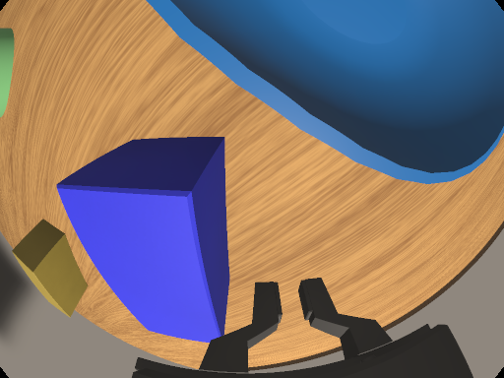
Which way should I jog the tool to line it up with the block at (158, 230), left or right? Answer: Left
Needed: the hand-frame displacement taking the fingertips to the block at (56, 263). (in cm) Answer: Left by 19.2 centimeters, down by 1.8 centimeters, forward by 0.4 centimeters
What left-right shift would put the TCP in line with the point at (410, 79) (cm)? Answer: Right by 4.8 centimeters
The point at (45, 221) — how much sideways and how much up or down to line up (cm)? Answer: Left by 21.4 centimeters, up by 1.0 centimeters
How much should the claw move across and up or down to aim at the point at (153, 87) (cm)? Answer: Left by 6.0 centimeters, up by 9.4 centimeters
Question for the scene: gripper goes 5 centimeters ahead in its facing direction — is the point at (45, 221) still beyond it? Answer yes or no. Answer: No
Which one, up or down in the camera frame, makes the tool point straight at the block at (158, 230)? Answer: Up
